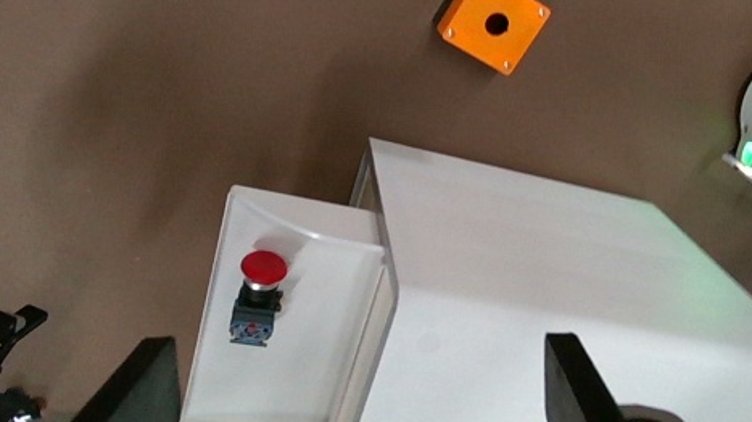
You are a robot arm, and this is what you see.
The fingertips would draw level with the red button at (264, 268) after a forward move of 34.3 centimetres.
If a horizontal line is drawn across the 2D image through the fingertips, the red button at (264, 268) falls above it.
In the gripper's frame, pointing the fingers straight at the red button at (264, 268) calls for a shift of 10.0 centimetres to the left and 10.4 centimetres down.
